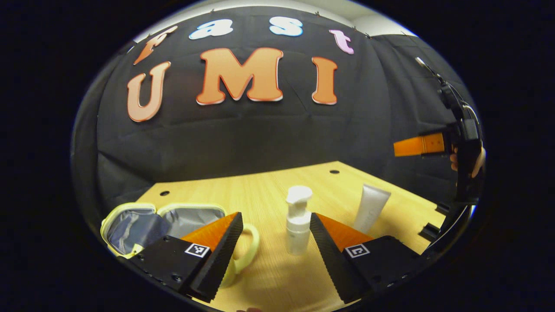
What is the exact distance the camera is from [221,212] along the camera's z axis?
1.054 feet

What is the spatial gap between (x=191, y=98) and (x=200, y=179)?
42.8 cm

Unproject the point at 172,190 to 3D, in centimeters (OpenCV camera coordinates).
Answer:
(-48.1, 16.6, 49.1)

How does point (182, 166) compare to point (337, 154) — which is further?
point (337, 154)

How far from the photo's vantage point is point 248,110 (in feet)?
1.799

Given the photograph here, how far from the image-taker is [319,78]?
1.831 feet

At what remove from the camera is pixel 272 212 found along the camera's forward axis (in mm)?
408

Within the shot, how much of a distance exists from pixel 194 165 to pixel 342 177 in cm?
70.1

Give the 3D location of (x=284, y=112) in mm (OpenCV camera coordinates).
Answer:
(35, -243, 596)

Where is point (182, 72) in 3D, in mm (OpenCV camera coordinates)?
(-402, -418, 370)

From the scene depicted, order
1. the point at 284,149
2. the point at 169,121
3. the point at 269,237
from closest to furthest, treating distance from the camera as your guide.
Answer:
the point at 269,237 < the point at 169,121 < the point at 284,149

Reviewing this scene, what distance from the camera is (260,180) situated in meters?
0.616

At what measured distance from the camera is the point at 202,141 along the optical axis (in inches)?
21.12

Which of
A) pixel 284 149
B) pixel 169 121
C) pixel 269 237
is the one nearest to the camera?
pixel 269 237

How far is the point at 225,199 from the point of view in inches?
18.24

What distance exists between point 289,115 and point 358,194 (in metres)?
0.487

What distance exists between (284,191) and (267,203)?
10.0cm

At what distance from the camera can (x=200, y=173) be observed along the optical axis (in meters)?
0.582

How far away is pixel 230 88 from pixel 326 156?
63.3 cm

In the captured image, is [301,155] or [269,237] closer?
[269,237]

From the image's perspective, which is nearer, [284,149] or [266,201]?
[266,201]

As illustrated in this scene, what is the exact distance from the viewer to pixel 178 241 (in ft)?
0.209

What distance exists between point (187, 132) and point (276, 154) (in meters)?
0.428
